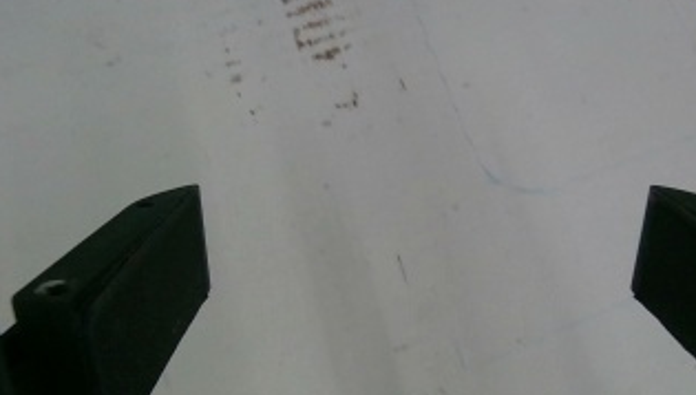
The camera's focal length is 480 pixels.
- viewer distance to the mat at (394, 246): 25.6 centimetres
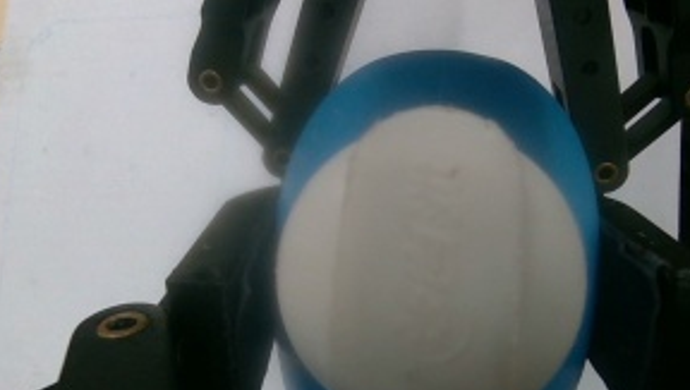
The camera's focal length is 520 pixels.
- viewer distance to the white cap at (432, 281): 6.4 centimetres
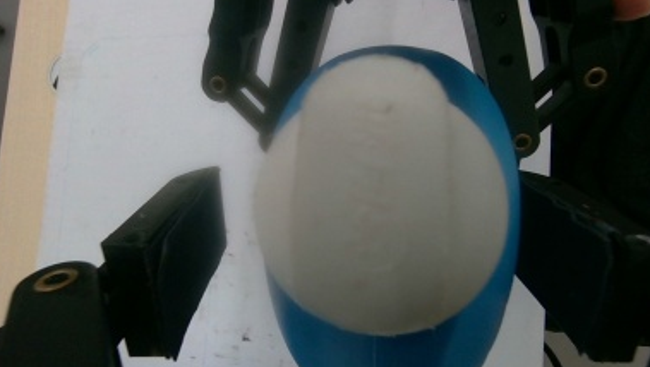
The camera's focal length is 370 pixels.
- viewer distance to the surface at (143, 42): 39.4 centimetres
